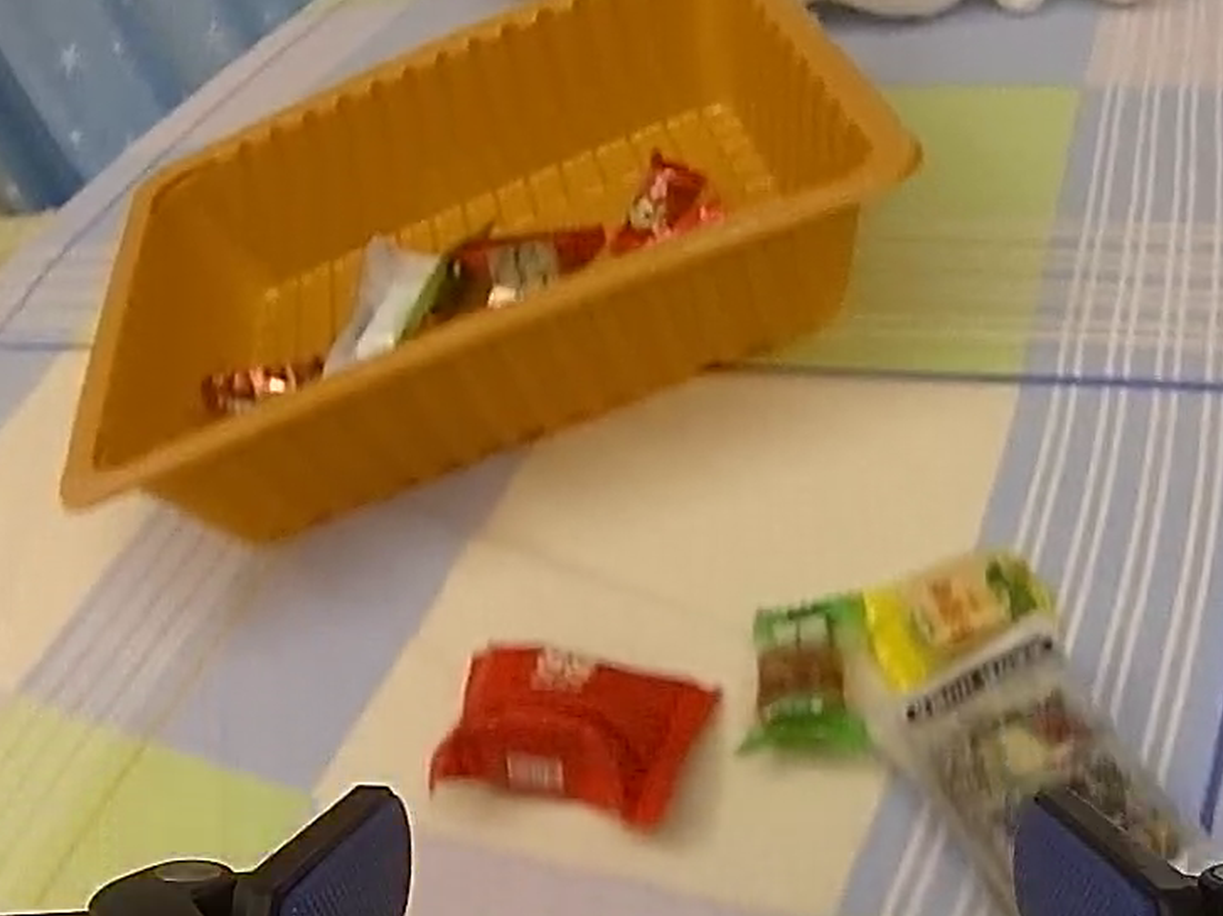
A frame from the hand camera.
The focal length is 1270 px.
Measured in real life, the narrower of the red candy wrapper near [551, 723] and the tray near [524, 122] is the red candy wrapper.
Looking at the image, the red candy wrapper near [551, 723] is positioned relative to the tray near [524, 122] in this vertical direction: down.
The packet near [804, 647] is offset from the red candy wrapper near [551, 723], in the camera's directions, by 5.9 cm to the right, 1.7 cm up and 1.1 cm forward.
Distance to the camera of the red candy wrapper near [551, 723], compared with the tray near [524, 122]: closer.
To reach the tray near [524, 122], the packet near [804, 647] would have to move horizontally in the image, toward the left.
